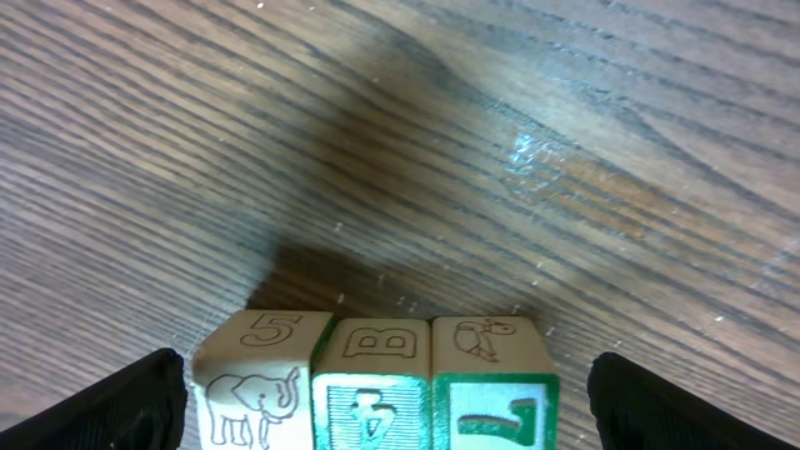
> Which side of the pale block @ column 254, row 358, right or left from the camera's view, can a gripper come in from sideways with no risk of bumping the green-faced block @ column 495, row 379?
left
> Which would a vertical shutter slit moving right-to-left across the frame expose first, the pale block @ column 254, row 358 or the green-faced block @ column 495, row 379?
the green-faced block
